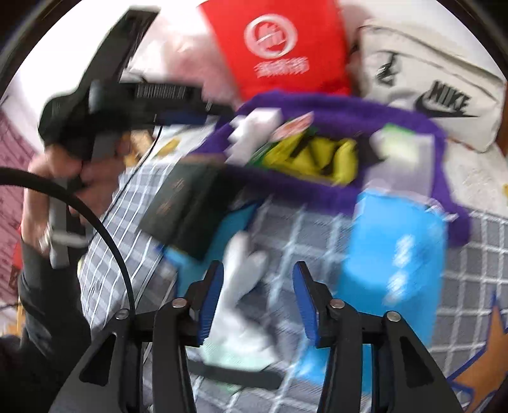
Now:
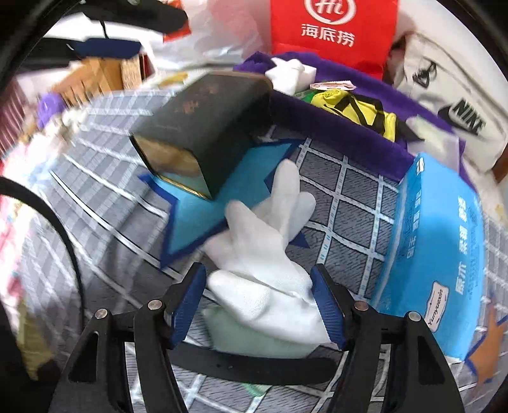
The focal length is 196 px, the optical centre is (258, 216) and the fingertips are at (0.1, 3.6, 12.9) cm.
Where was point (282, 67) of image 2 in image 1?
[243, 126]
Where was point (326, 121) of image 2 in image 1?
[274, 182]
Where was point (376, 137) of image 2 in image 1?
[320, 187]
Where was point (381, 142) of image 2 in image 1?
[326, 189]
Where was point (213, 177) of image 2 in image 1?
[194, 251]
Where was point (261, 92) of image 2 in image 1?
[213, 176]
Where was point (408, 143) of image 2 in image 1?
[368, 169]
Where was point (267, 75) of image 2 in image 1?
[229, 140]
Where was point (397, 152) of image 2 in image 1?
[341, 195]
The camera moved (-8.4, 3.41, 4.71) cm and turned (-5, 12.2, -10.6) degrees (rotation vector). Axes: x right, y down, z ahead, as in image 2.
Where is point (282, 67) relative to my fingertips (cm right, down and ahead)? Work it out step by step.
In image 1: (243, 126)
Lens distortion: too large to triangulate
Estimated depth ≈ 20.6 cm
Right of the camera ≈ 3.2 cm
Down from the camera ≈ -19.9 cm
Offset = (right, down, depth) − fingertips = (3.2, -19.9, 20.6) − (0.1, 3.6, 12.9) = (3.1, -23.5, 7.7) cm
Would closing now pinch that exact spot? no
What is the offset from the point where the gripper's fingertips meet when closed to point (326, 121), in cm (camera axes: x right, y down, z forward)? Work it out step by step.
In image 1: (274, 182)
Lens distortion: too large to triangulate
Estimated depth ≈ 16.6 cm
Right of the camera ≈ 6.6 cm
Down from the camera ≈ -9.2 cm
Offset = (right, down, depth) − fingertips = (6.6, -9.2, 16.6) − (0.1, 3.6, 12.9) = (6.5, -12.8, 3.7) cm
Would closing now pinch that exact spot? no
